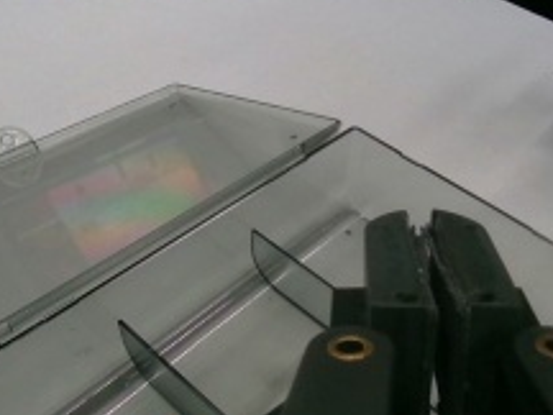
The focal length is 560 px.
How far is the spot at pixel (177, 354) from where the picture was taken? Measure in centimeters. Roughly is fine. Spell it out.
Answer: twenty centimetres
Which has the larger distance to the camera, the spot at pixel (305, 19) or the spot at pixel (518, 172)?
Answer: the spot at pixel (305, 19)
In this photo, does the spot at pixel (426, 124) lie less than 17 centimetres from the point the shot was taken from?
Answer: no
Is the spot at pixel (275, 19) nearer the camera than the spot at pixel (505, 119) is?
Answer: no
